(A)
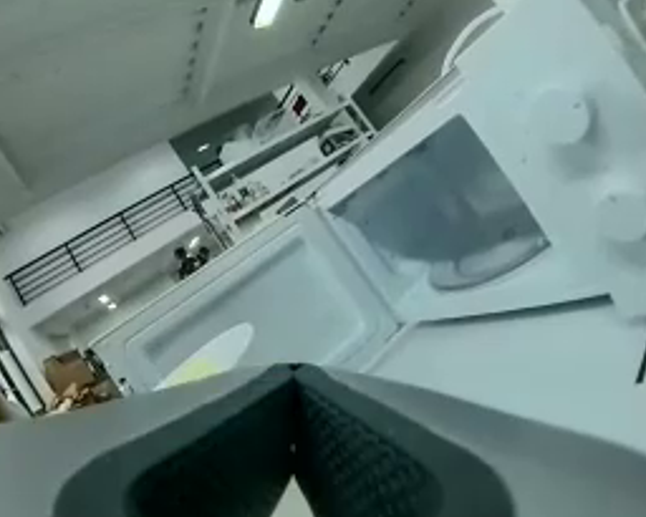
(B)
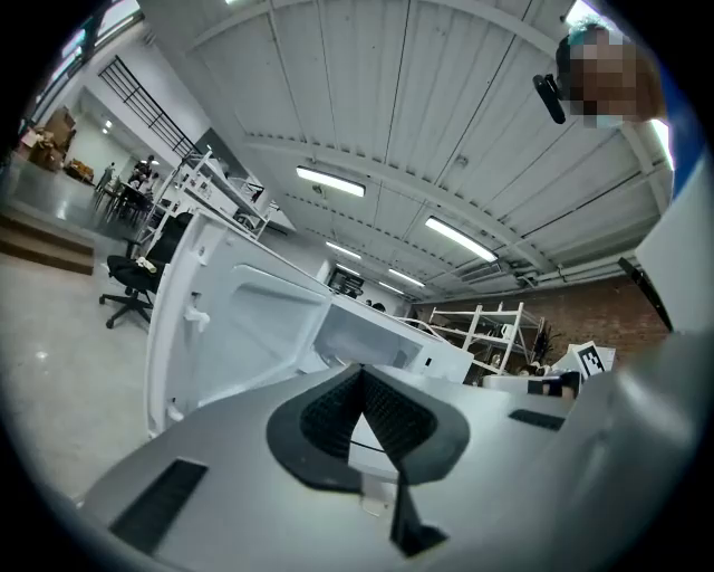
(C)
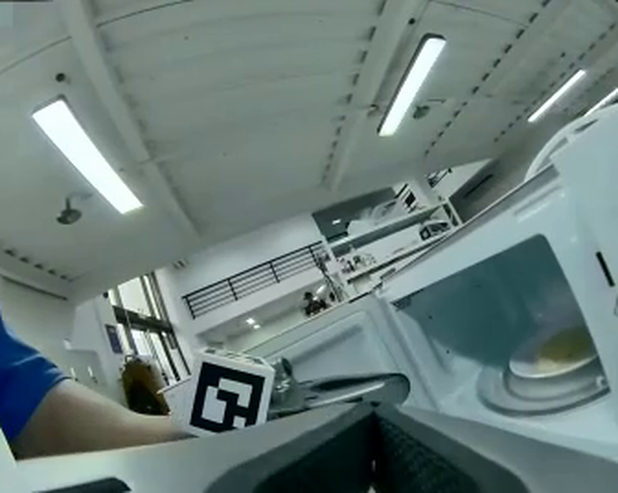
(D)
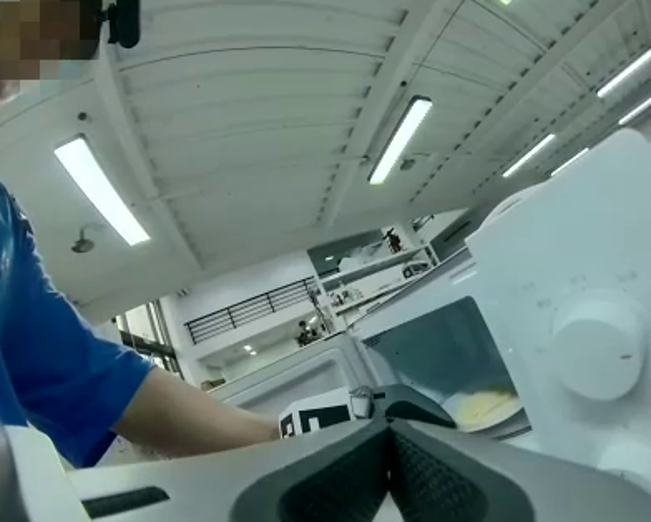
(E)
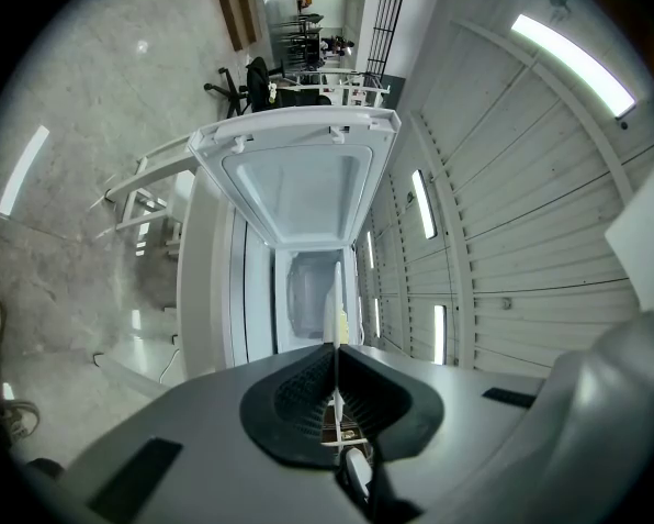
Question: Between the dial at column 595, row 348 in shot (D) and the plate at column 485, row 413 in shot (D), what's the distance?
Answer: 0.271 metres.

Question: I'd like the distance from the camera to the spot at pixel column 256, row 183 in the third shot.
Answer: 3.290 metres.

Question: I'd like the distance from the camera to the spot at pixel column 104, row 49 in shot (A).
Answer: 2.147 metres.

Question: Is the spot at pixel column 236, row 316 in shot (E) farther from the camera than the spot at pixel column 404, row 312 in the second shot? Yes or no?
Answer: No.

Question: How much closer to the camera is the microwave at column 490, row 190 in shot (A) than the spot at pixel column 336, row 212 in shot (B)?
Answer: 3.300 metres.

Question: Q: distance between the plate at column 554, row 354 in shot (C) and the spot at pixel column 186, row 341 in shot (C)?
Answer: 4.764 metres.

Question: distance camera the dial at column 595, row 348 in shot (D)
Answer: 0.050 metres.

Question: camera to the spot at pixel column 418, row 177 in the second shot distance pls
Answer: 1.901 metres.

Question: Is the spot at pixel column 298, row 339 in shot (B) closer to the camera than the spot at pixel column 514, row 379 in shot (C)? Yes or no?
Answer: No.

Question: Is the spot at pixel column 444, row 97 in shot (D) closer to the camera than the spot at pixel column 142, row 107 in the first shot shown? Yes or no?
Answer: Yes.

